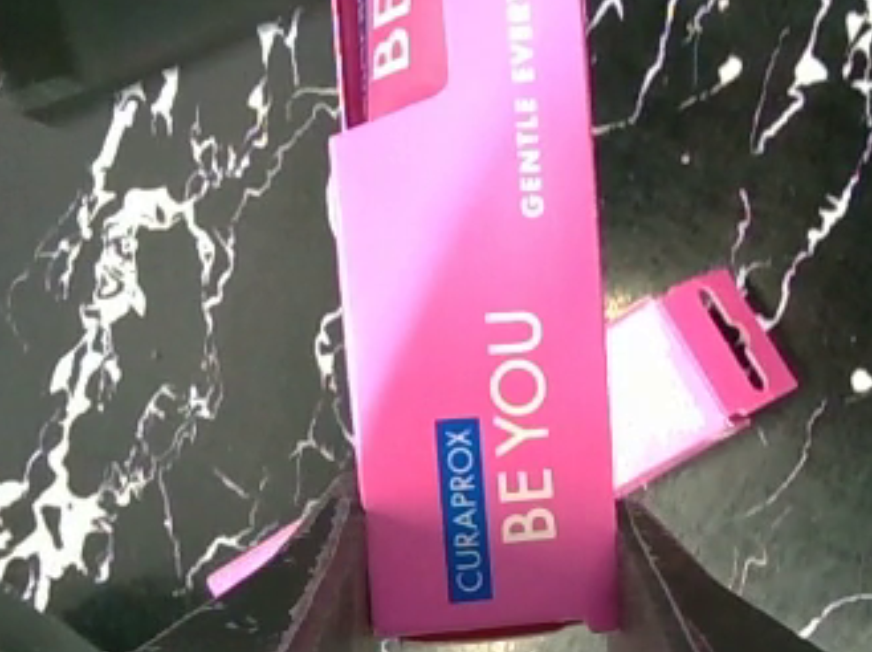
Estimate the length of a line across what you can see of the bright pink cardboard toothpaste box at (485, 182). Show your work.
Physical size ≈ 3.1 cm
Endpoints: (335, 191), (592, 177)
Size in pixels = sqrt((592 - 335)^2 + (191 - 177)^2) = 257 px
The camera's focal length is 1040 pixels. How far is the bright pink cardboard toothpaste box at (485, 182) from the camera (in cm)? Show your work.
Depth = focal length * physical size / size in pixels = 1040 * 3.1 / 257 = 12.5 cm
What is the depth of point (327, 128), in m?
0.327
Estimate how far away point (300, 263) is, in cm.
33.1
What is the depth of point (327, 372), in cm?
32.8
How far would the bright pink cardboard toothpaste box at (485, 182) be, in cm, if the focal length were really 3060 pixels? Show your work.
Depth = focal length * physical size / size in pixels = 3060 * 3.1 / 257 = 36.9 cm
